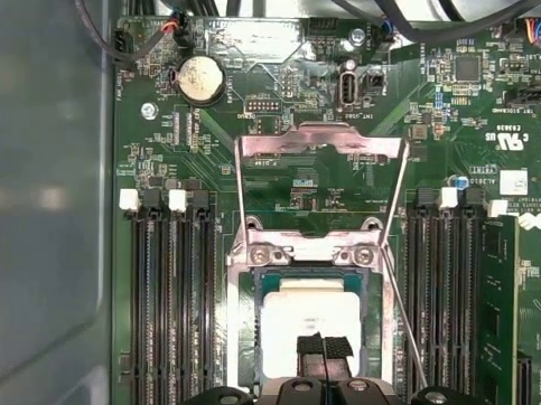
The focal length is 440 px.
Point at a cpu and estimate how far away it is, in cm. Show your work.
Position in the image: (299, 320)
Edge pixels: (260, 328), (361, 328)
Size in the image = 361 - 260 = 101 px
Real size ≈ 4.5 cm
Distance = focal length · real size / size in the image = 440 · 4.5 / 101 = 19.6 cm
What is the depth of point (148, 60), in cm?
20.3
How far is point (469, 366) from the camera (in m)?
0.204
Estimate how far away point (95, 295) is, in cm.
19.2
